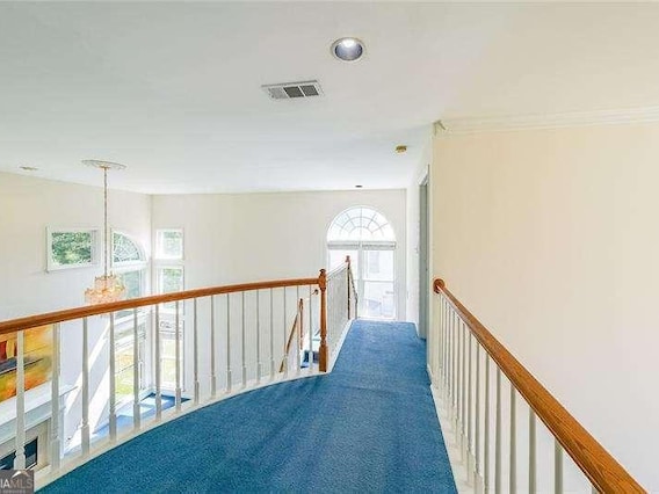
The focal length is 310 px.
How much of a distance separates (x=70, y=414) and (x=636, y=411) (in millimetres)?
7659

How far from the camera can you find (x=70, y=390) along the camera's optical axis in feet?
14.5

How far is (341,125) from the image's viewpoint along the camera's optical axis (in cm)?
278

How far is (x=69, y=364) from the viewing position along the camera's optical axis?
5.41 m

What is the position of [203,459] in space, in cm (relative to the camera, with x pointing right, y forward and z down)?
(-77, 191, 130)

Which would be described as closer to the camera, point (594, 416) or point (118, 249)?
point (594, 416)

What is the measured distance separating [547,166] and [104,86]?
10.9ft

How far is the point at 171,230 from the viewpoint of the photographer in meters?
7.54

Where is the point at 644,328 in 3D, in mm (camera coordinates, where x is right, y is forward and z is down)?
(2437, 2372, 632)

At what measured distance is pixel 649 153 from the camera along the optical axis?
238 cm

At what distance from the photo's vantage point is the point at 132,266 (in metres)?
7.09

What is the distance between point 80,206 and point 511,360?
23.5ft

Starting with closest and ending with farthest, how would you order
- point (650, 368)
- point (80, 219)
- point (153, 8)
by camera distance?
1. point (153, 8)
2. point (650, 368)
3. point (80, 219)

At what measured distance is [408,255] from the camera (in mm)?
5737

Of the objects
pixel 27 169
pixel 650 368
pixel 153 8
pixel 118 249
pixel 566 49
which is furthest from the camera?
pixel 118 249

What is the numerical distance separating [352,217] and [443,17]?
5.41 m

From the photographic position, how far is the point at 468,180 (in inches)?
104

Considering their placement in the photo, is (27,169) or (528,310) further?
(27,169)

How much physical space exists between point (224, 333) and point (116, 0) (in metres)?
6.68

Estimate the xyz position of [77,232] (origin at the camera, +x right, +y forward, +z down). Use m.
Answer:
(-4.68, 5.81, -0.27)

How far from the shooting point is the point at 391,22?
1.42 m

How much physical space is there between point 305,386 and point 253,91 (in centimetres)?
246
